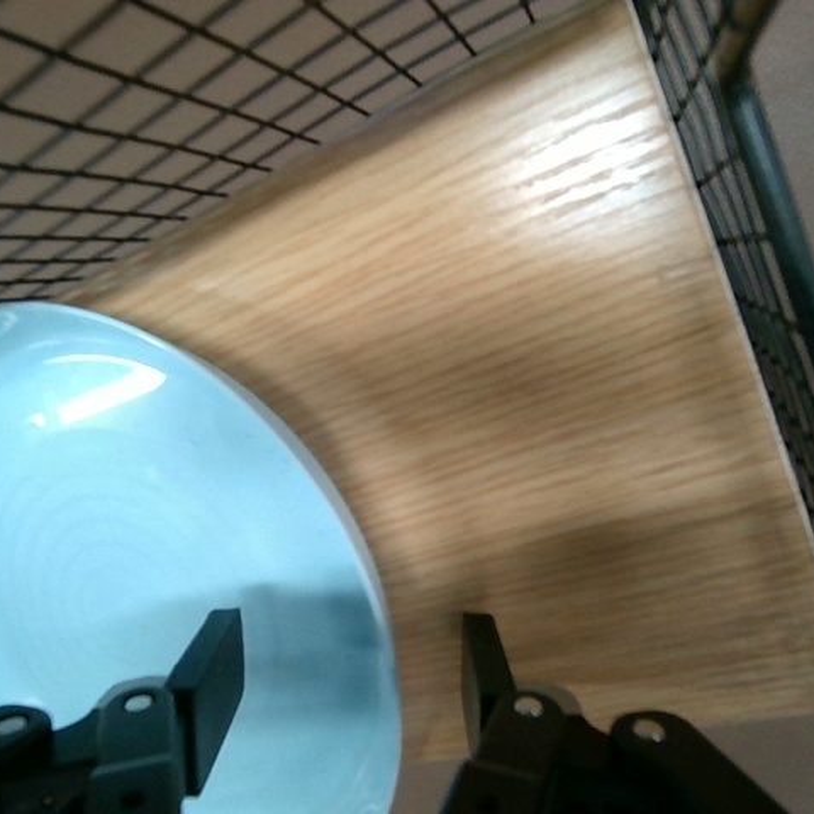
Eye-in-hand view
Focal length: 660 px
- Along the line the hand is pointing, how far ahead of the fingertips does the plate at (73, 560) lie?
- Approx. 2.8 cm
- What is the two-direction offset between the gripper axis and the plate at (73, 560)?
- 8.4 cm to the left, 1.3 cm up
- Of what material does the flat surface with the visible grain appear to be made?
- Wood or wood-effect laminate
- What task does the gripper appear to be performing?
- The gripper appears to be positioned to grasp or release a round dish by its edge.
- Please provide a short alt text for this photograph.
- A robotic gripper is positioned over the rim of a glossy light blue dish beside black wire mesh.
